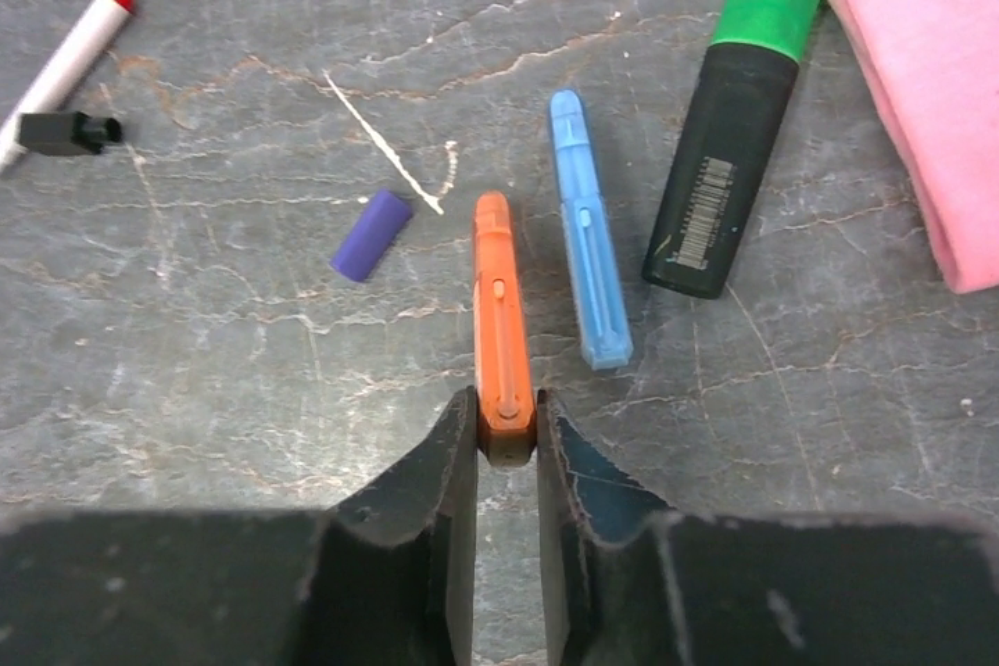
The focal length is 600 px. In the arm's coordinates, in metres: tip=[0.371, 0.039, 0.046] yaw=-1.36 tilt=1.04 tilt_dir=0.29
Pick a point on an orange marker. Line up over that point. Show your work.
Orange marker: pixel (500, 332)
Going straight down, the gripper lands at: (509, 402)
Gap right in the picture ≈ -0.001 m
Gap up in the picture ≈ 0.018 m
Picture right, in the arm's axes = (cos(yaw), sin(yaw)) = (cos(-1.36), sin(-1.36)) = (0.209, -0.978)
Picture up, in the arm's axes = (-sin(yaw), cos(yaw)) = (0.978, 0.209)
Move = gap right · picture right + gap up · picture up = -0.001 · (0.209, -0.978) + 0.018 · (0.978, 0.209) = (0.017, 0.005) m
New position = tip + move = (0.371, 0.039) + (0.017, 0.005) = (0.388, 0.044) m
Distance to move = √(0.017² + 0.005²) = 0.018 m
Lined up before moving (within 0.02 m)? 0.018 < 0.02, so yes
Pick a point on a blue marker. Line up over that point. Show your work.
Blue marker: pixel (607, 343)
Going straight down, the gripper lands at: (509, 402)
Gap right in the picture ≈ 0.025 m
Gap up in the picture ≈ 0.016 m
Picture right, in the arm's axes = (cos(yaw), sin(yaw)) = (cos(-1.36), sin(-1.36)) = (0.209, -0.978)
Picture up, in the arm's axes = (-sin(yaw), cos(yaw)) = (0.978, 0.209)
Move = gap right · picture right + gap up · picture up = 0.025 · (0.209, -0.978) + 0.016 · (0.978, 0.209) = (0.021, -0.021) m
New position = tip + move = (0.371, 0.039) + (0.021, -0.021) = (0.392, 0.018) m
Distance to move = √(0.021² + (-0.021)²) = 0.030 m
Lined up before moving (within 0.02 m)? 0.030 ≥ 0.02, so no
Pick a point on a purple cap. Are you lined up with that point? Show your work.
Purple cap: pixel (386, 215)
Going straight down, the gripper lands at: (509, 402)
Gap right in the picture ≈ -0.044 m
Gap up in the picture ≈ 0.062 m
Picture right, in the arm's axes = (cos(yaw), sin(yaw)) = (cos(-1.36), sin(-1.36)) = (0.209, -0.978)
Picture up, in the arm's axes = (-sin(yaw), cos(yaw)) = (0.978, 0.209)
Move = gap right · picture right + gap up · picture up = -0.044 · (0.209, -0.978) + 0.062 · (0.978, 0.209) = (0.051, 0.056) m
New position = tip + move = (0.371, 0.039) + (0.051, 0.056) = (0.422, 0.095) m
Distance to move = √(0.051² + 0.056²) = 0.076 m
Lined up (within 0.02 m)? 0.076 ≥ 0.02, so no
